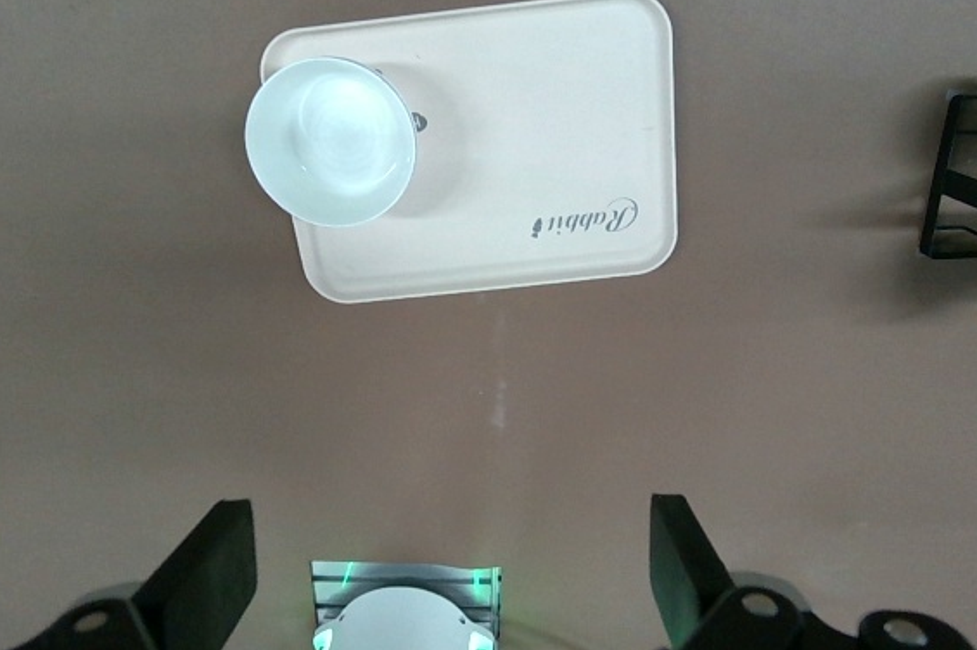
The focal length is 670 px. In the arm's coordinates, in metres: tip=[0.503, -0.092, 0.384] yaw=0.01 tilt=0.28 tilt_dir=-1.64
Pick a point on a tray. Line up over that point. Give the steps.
Tray: at (545, 180)
Spot straight below the gripper: (495, 154)
Offset right in the picture ≈ 0.039 m
Offset up in the picture ≈ -0.021 m
Picture right, in the arm's axes = (cos(yaw), sin(yaw)) = (cos(0.01), sin(0.01)) = (1.000, 0.010)
Picture up, in the arm's axes = (-sin(yaw), cos(yaw)) = (-0.010, 1.000)
Move = offset right × picture right + offset up × picture up = 0.039 × (1.000, 0.010) + (-0.021) × (-0.010, 1.000) = (0.039, -0.021) m
Target = tip + move = (0.503, -0.092) + (0.039, -0.021) = (0.542, -0.113) m
Length of the move = √(0.039² + (-0.021)²) = 0.044 m
Already lined up (within 0.02 m)? 0.044 ≥ 0.02, so no
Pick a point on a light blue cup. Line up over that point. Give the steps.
Light blue cup: at (329, 135)
Spot straight below the gripper: (495, 154)
Offset right in the picture ≈ -0.126 m
Offset up in the picture ≈ 0.020 m
Picture right, in the arm's axes = (cos(yaw), sin(yaw)) = (cos(0.01), sin(0.01)) = (1.000, 0.010)
Picture up, in the arm's axes = (-sin(yaw), cos(yaw)) = (-0.010, 1.000)
Move = offset right × picture right + offset up × picture up = -0.126 × (1.000, 0.010) + 0.020 × (-0.010, 1.000) = (-0.126, 0.019) m
Target = tip + move = (0.503, -0.092) + (-0.126, 0.019) = (0.377, -0.073) m
Length of the move = √((-0.126)² + 0.019²) = 0.127 m
Already lined up (within 0.02 m)? 0.127 ≥ 0.02, so no
